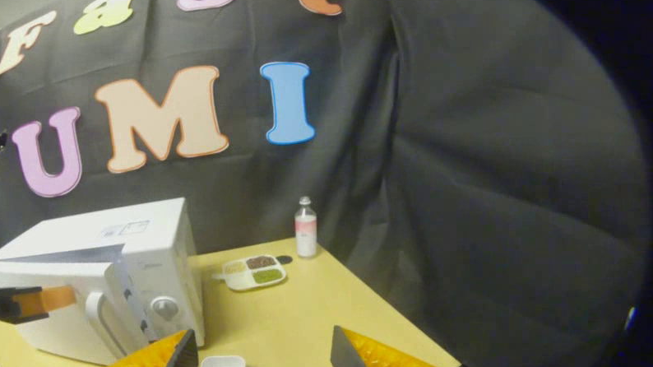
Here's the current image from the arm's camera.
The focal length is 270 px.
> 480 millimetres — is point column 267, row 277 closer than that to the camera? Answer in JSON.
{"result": false}
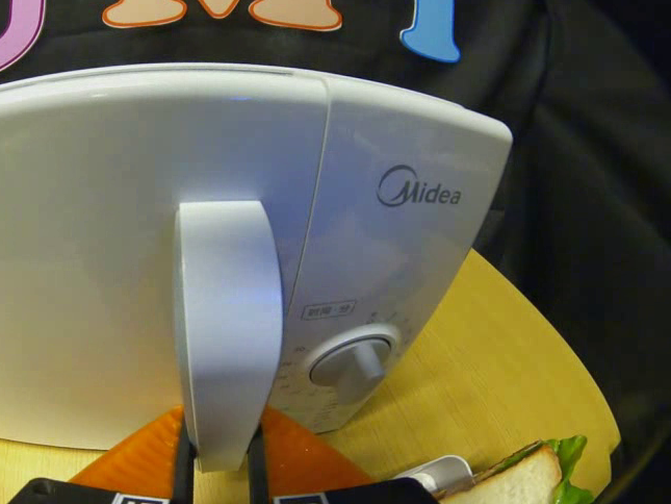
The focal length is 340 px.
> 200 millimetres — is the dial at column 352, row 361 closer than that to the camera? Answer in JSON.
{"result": true}
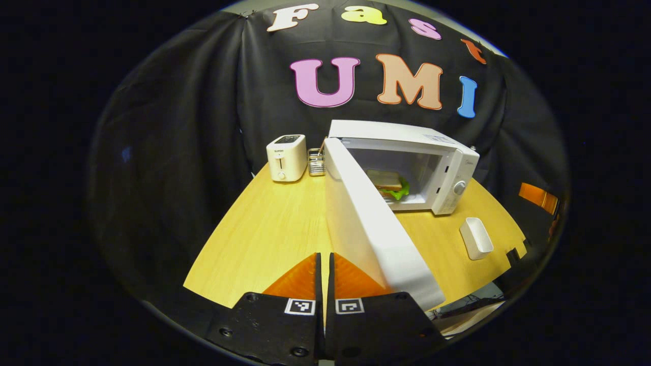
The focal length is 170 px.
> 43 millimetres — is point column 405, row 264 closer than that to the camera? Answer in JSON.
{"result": false}
